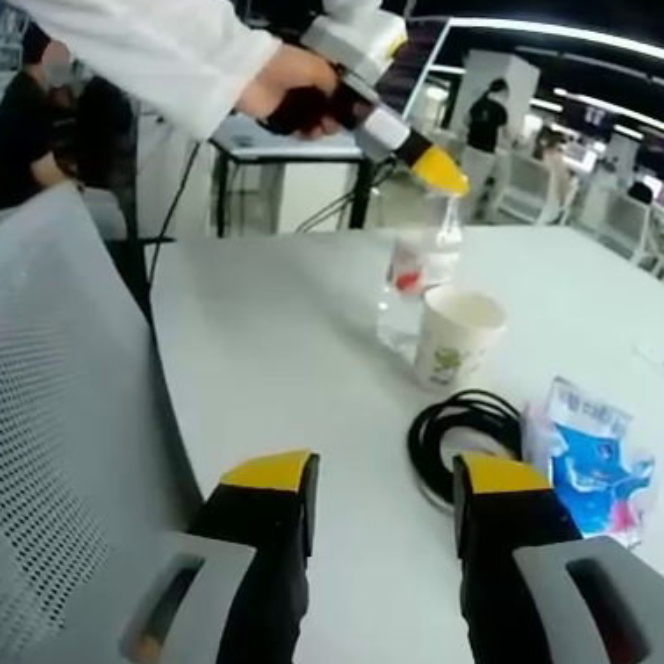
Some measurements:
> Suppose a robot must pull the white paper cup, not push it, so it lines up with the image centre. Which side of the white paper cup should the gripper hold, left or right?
left
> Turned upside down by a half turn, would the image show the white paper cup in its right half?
no
